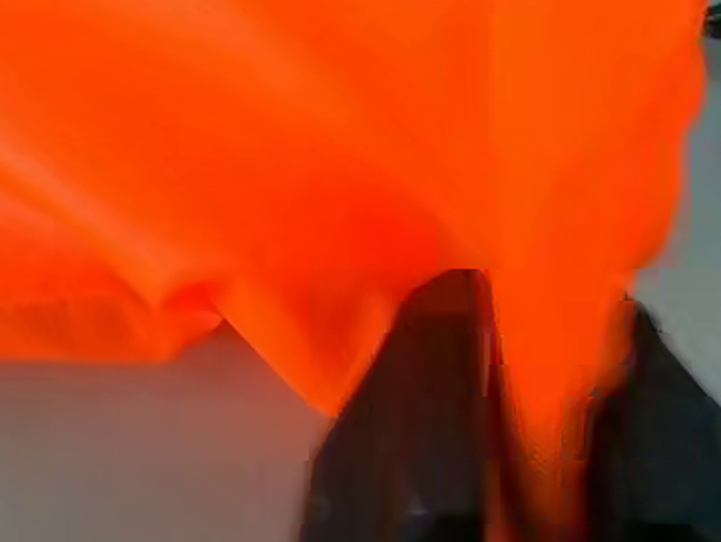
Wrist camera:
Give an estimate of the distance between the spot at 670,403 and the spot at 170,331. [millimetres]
72 millimetres

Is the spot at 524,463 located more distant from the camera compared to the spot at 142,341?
no

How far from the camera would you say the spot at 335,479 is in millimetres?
63 millimetres

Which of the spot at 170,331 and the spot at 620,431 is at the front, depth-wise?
the spot at 620,431

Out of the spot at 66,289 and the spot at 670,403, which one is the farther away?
the spot at 66,289

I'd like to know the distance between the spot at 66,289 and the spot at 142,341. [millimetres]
13 millimetres

